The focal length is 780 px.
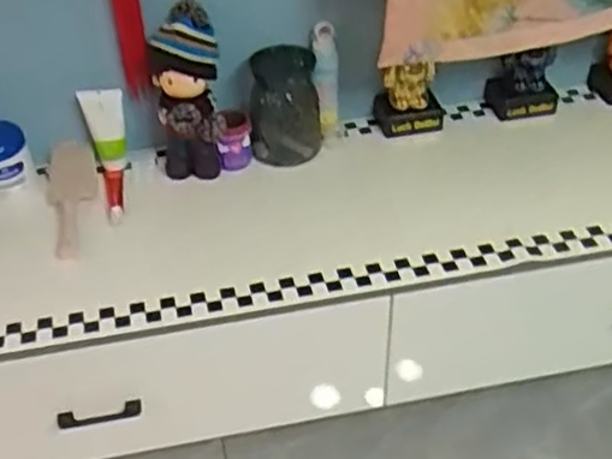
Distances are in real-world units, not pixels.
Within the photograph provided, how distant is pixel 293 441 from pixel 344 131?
0.538 m

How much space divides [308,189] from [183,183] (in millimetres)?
205

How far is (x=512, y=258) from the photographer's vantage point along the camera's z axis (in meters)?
1.066

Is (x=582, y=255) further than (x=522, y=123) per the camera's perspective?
No

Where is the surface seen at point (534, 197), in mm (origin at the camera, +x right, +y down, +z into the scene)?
(380, -53, 1313)

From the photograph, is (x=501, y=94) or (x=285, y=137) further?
(x=501, y=94)

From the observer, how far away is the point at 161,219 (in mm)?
1157

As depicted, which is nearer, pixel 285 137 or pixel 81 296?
pixel 81 296

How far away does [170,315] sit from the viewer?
1.000m

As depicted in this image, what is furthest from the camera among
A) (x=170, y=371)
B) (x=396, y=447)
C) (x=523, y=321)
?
(x=396, y=447)

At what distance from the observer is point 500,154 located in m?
1.337

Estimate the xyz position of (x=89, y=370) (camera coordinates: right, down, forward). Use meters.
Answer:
(-0.282, 0.184, 1.000)

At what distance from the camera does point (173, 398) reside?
1067 mm

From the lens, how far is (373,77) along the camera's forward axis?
1287 mm

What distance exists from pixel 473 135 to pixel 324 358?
1.623 ft

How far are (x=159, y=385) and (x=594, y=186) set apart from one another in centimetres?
77.3

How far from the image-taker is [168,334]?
100.0cm

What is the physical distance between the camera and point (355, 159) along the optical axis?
130.7cm

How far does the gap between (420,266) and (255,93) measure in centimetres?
37.3

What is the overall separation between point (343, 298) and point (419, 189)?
348 mm

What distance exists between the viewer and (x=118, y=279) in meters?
1.109

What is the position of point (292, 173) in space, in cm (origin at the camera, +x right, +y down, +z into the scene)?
(-2.2, -9.1, 126.4)

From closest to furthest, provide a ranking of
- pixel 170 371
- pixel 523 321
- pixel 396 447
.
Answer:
pixel 170 371, pixel 523 321, pixel 396 447
